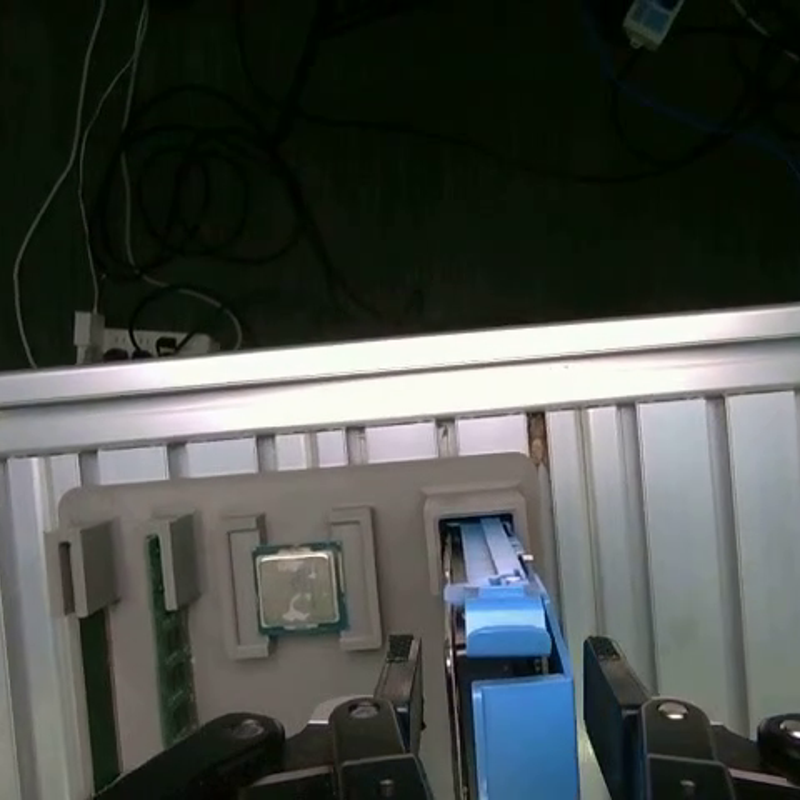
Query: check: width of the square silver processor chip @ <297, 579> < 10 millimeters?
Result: No
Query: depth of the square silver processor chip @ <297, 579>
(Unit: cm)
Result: 26.9
